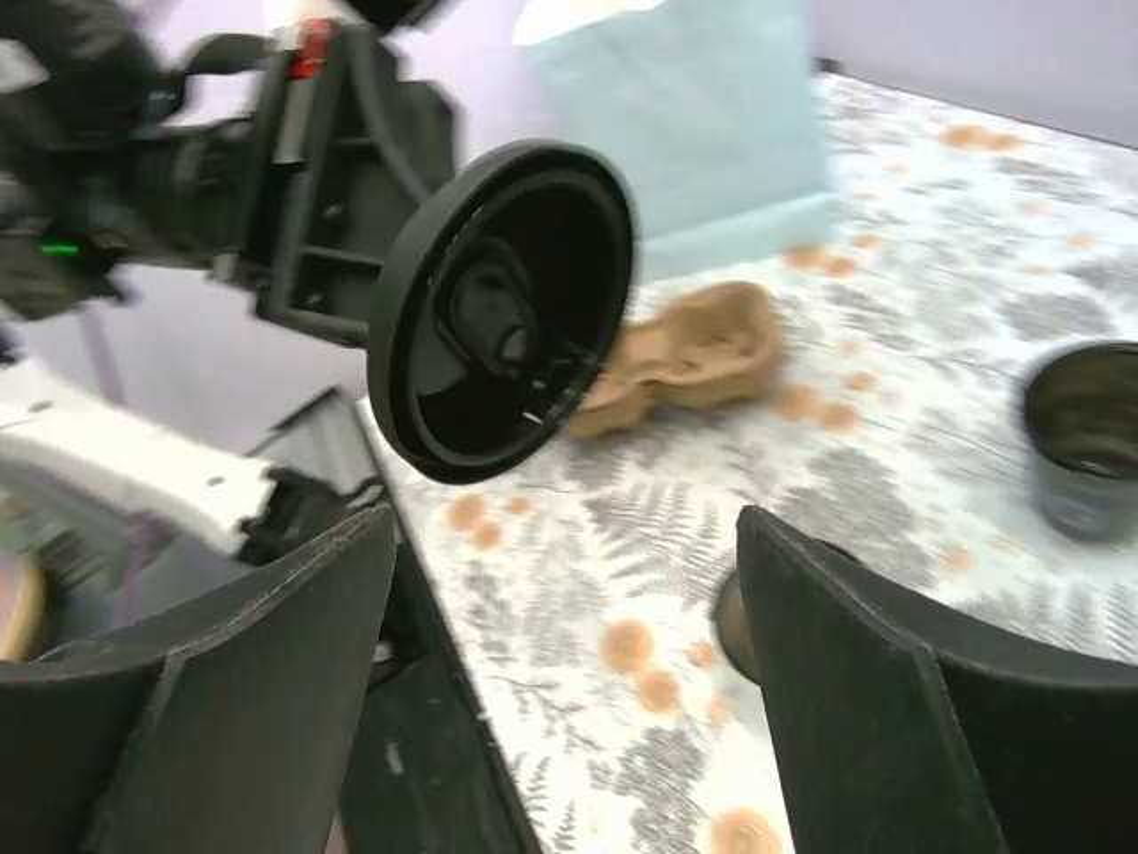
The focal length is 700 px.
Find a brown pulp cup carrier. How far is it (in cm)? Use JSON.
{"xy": [701, 338], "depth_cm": 61.2}
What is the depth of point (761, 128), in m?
0.586
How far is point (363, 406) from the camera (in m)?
0.829
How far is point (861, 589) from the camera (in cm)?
9.7
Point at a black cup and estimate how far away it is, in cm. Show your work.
Location: (1080, 399)
Edge pixels: (1080, 347), (1080, 539)
Size in pixels = 539 − 347 = 192 px
Real size ≈ 11.5 cm
Distance = focal length × real size ÷ size in pixels = 700 × 11.5 ÷ 192 = 41.9 cm
